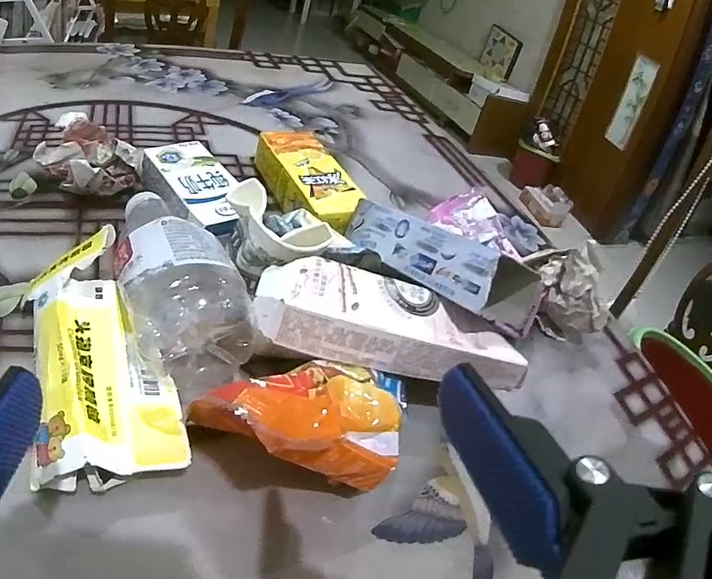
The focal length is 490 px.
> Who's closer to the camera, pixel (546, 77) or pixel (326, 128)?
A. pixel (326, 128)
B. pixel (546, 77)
A.
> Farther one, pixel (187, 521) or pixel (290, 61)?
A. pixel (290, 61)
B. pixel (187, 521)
A.
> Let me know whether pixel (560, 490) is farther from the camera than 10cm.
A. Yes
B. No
B.
